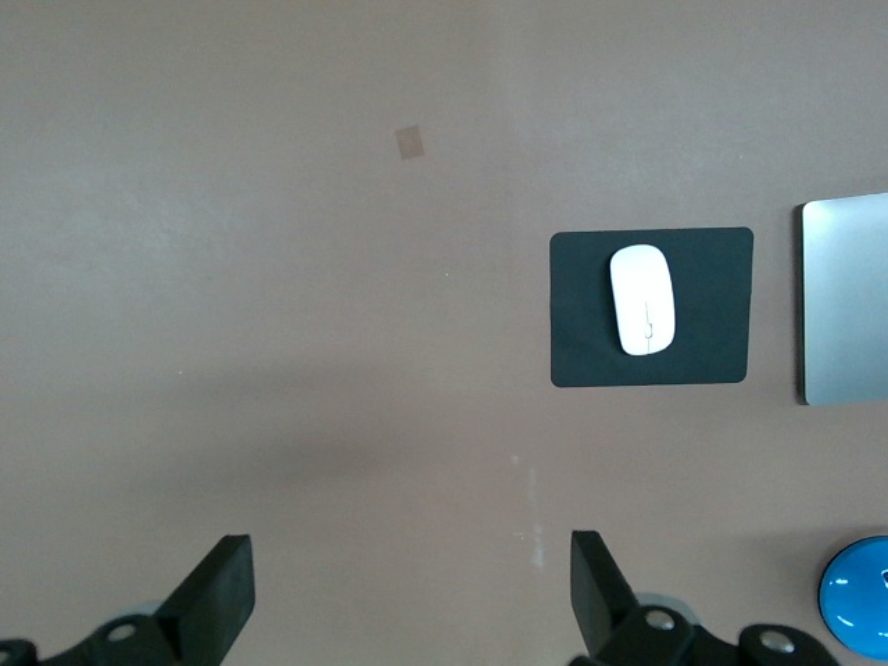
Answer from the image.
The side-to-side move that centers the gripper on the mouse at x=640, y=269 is 20.2 cm right.
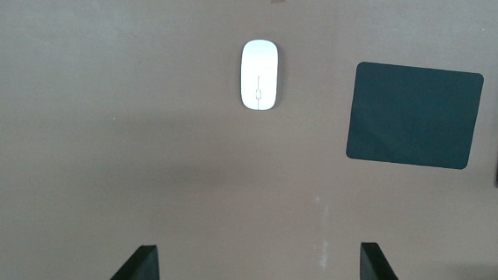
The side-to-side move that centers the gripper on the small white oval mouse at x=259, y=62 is 2.8 cm left.
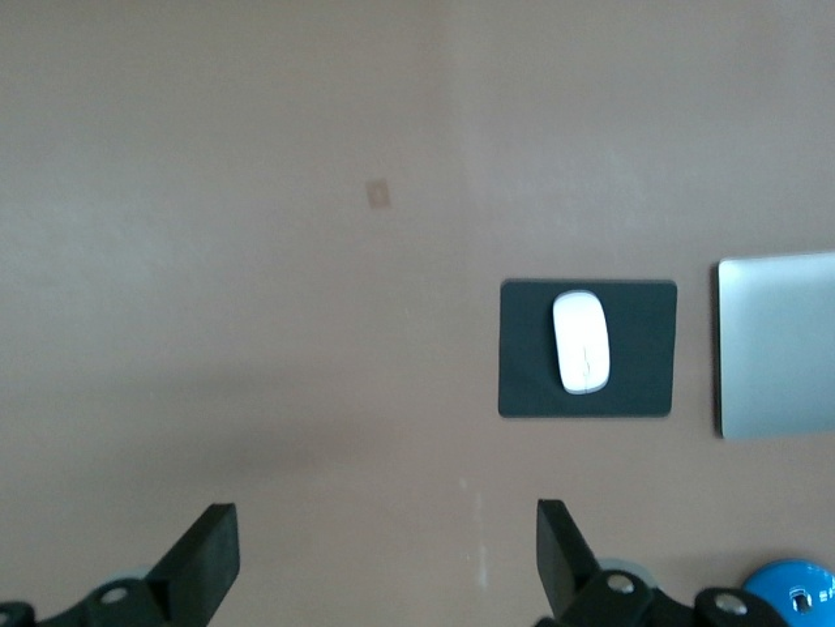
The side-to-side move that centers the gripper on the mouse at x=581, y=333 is 18.8 cm right.
